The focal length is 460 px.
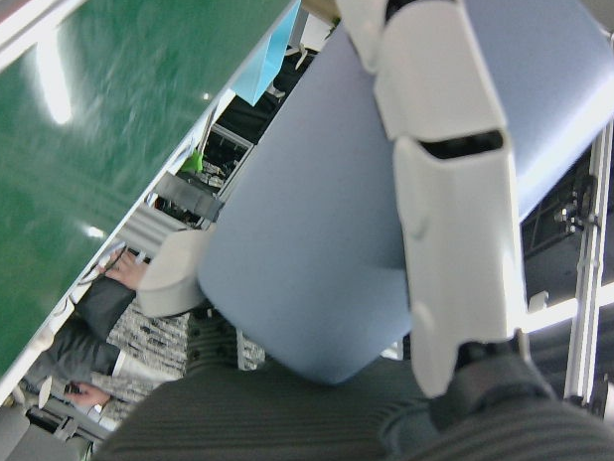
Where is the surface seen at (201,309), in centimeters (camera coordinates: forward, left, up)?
(13.1, 3.0, -2.2)

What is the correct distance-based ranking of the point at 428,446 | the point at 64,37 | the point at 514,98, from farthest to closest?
1. the point at 64,37
2. the point at 514,98
3. the point at 428,446

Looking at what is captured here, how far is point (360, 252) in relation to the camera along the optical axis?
93mm

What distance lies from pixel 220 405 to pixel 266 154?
0.172ft

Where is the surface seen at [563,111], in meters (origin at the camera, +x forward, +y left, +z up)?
(0.085, -0.047, 0.022)

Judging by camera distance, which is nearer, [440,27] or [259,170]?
[440,27]

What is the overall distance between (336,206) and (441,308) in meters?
0.031

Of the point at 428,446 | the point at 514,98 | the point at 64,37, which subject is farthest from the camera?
the point at 64,37

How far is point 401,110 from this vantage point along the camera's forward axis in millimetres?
70

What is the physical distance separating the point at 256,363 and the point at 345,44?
0.088 m

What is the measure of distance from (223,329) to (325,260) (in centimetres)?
5.0

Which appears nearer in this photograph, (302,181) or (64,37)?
(302,181)

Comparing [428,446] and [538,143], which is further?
[538,143]

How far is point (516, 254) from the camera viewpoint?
0.068m

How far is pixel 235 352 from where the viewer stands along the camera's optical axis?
0.130m

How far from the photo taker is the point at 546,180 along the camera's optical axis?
0.305ft

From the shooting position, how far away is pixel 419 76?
68mm

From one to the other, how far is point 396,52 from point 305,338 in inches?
2.36

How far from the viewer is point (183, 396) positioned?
90mm

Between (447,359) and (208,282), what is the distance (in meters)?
0.062

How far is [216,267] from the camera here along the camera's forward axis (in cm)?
10.9

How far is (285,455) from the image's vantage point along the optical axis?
0.074m

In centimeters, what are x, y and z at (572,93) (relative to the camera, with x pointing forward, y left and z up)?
(8.4, -4.9, 2.5)
